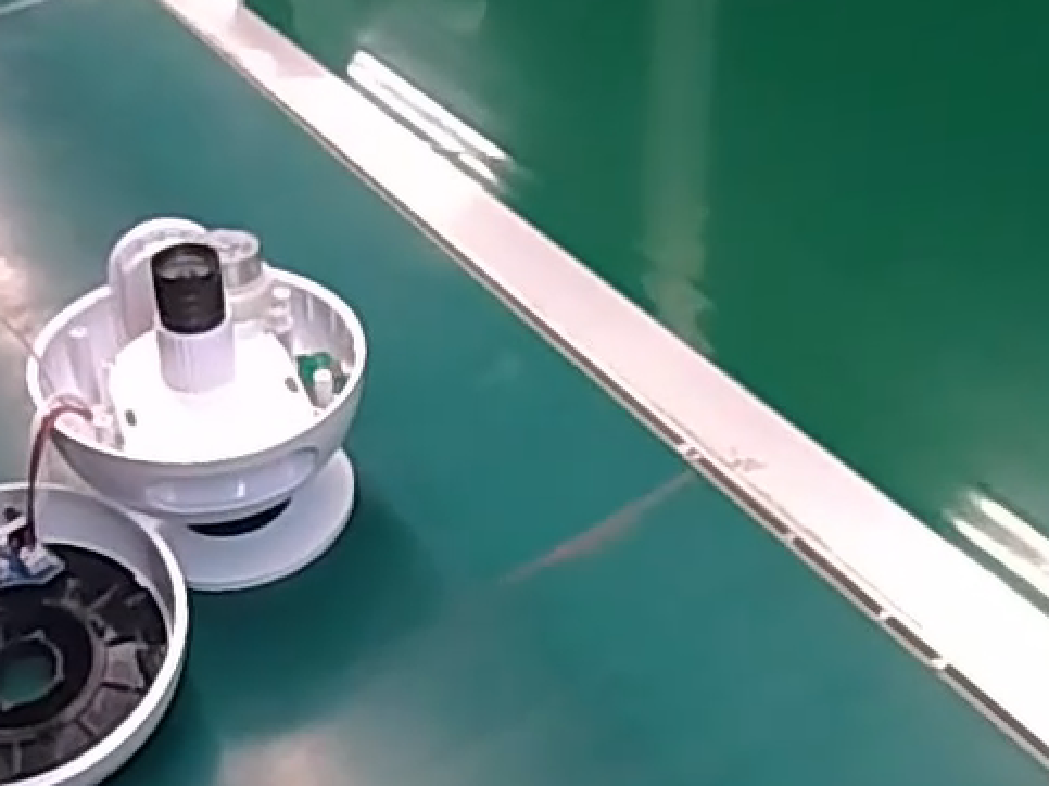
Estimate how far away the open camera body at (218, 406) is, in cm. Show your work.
Opposite edges: (87, 293), (336, 542)
True size ≈ 13.0 cm
Apparent size = sqrt((336 - 87)^2 + (542 - 293)^2) = 352 px
Focal length ≈ 1330 px
Distance from the camera = focal length * true size / apparent size = 1330 * 13.0 / 352 = 49.1 cm
